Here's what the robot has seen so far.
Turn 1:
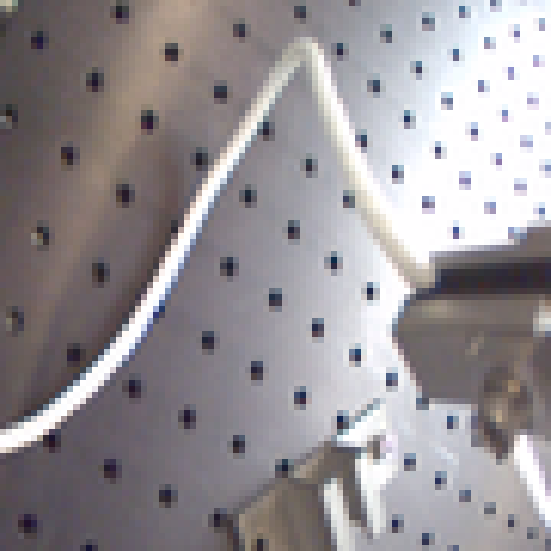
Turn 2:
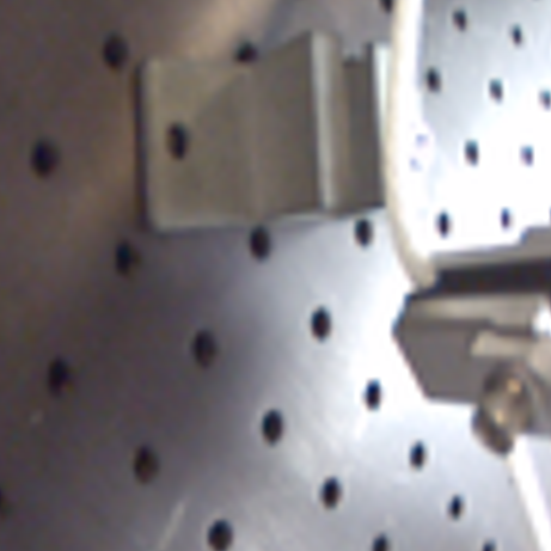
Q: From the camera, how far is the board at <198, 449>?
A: about 0.147 m
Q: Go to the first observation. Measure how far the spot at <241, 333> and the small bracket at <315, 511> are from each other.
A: about 0.063 m
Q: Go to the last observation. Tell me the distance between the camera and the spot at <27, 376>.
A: about 0.125 m
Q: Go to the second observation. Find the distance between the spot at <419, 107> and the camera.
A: about 0.186 m
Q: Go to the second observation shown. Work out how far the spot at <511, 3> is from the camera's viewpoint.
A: about 0.226 m
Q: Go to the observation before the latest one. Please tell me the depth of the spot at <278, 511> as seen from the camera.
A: about 0.266 m
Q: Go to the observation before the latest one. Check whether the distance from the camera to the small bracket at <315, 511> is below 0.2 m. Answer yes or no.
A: no
